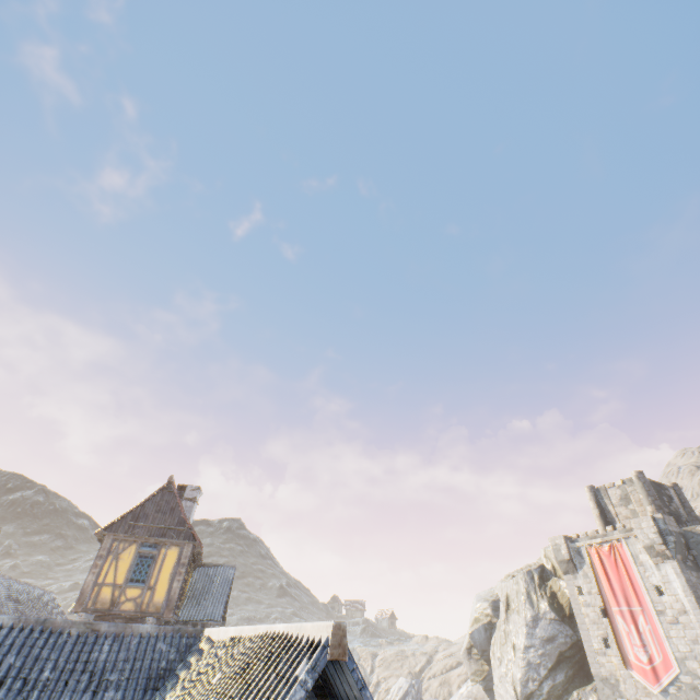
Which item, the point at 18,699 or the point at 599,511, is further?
the point at 599,511

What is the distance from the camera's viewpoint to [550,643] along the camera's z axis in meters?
30.5

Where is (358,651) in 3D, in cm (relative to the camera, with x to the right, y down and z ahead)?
(167, 6150, 7144)

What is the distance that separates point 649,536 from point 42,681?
3505 cm

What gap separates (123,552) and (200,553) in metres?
3.71

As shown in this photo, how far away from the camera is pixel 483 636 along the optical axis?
3859cm

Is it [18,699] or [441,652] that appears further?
[441,652]

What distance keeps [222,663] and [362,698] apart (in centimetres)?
348

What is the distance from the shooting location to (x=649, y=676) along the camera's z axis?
938 inches

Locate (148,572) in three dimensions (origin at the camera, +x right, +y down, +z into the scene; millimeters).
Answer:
(-9693, 10692, 16812)

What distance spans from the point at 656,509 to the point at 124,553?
40178 mm

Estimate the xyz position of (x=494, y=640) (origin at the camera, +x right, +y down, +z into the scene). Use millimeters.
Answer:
(15450, 30958, 37312)

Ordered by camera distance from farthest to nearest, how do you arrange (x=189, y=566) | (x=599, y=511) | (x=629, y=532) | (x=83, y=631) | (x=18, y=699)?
(x=599, y=511), (x=629, y=532), (x=189, y=566), (x=83, y=631), (x=18, y=699)

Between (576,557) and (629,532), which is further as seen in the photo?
(576,557)

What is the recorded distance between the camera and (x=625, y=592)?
26.6 metres

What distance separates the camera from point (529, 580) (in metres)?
34.9

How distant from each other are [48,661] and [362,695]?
26.5 ft

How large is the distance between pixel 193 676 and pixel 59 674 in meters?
3.27

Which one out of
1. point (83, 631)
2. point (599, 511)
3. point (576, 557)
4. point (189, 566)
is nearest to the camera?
point (83, 631)

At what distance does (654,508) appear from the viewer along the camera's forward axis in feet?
100

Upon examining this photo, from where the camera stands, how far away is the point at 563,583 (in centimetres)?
3272

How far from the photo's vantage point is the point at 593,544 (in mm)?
29406

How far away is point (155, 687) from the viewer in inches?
303
